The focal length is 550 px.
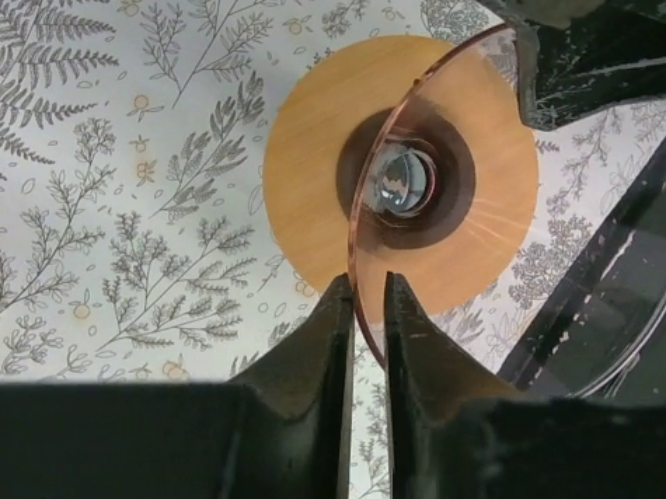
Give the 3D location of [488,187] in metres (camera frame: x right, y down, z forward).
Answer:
(0.064, -0.026, 0.220)

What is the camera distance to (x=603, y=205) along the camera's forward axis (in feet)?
1.291

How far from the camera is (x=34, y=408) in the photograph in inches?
1.38

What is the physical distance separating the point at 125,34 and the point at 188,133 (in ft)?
0.230

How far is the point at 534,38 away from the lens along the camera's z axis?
11.2 centimetres

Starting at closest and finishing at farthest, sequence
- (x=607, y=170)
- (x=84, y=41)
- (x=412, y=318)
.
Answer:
(x=412, y=318) → (x=84, y=41) → (x=607, y=170)

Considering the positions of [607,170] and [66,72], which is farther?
[607,170]

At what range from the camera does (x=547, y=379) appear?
1.322 feet

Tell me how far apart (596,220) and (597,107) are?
0.884ft

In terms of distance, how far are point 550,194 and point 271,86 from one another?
0.210 m

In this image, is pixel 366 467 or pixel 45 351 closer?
pixel 45 351

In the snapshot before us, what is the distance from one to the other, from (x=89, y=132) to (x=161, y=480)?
35.0cm

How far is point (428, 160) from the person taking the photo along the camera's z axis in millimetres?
214

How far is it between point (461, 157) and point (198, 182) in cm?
19.5

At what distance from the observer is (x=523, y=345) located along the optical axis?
1.309ft

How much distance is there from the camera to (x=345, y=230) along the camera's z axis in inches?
8.92

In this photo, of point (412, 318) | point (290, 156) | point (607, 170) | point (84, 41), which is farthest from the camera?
point (607, 170)

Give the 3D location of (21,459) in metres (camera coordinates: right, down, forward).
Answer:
(-0.018, 0.012, 0.033)

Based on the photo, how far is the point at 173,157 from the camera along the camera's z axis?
0.351 metres

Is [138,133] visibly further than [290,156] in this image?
Yes

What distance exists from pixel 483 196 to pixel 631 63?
10.6 cm

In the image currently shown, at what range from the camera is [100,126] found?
0.343m

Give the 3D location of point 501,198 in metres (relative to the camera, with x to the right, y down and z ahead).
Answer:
(0.070, -0.021, 0.222)
